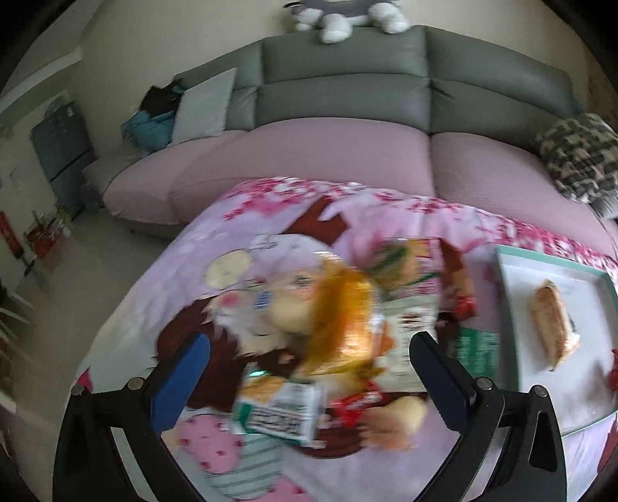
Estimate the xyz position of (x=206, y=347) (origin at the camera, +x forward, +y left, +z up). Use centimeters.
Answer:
(10.0, 4.8, -3.8)

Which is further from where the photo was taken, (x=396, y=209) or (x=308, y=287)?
(x=396, y=209)

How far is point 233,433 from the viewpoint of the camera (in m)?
0.152

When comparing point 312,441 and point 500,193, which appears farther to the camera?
point 500,193

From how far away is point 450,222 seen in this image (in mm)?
300

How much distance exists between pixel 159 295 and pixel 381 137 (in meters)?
0.668

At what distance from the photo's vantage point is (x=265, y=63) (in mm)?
866

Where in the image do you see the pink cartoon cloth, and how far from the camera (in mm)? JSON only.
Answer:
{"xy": [216, 455], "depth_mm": 145}

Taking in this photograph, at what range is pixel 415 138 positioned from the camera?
0.633 m

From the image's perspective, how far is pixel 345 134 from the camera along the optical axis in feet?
2.055

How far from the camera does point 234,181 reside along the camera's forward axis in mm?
555

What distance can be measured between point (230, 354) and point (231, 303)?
60 mm

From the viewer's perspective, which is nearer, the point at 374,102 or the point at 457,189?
the point at 457,189

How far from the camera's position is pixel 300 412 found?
154 mm

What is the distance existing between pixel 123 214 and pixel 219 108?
0.721 meters

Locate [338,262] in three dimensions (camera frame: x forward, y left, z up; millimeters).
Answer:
(198, -26, 3)

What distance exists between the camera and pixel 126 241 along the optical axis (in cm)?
130.1

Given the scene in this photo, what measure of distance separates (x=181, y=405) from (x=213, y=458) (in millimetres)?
139
